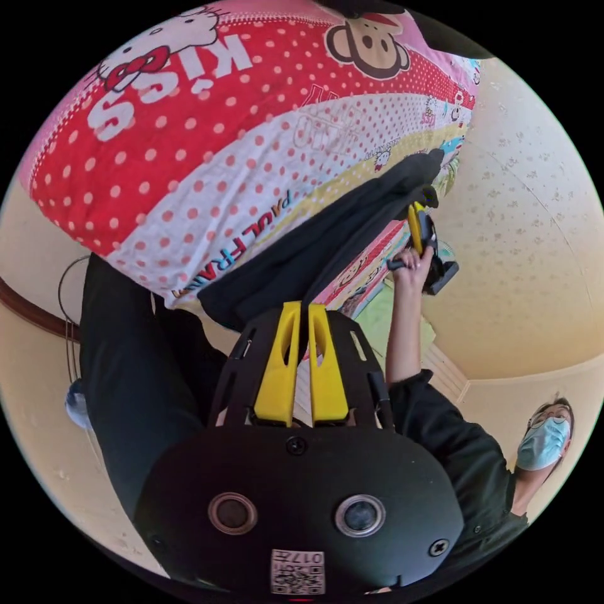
Point 371,255 vs point 221,170: how much deeper into the scene is the first, in cm? Round it. Digits only.
59
Quick one: depth of point 428,325, in cm? Round it. Digits only.
201
Pick the nearer of point 383,182 and point 443,256.
point 383,182
For point 182,292 and point 358,273, which is farther from the camera?
point 358,273
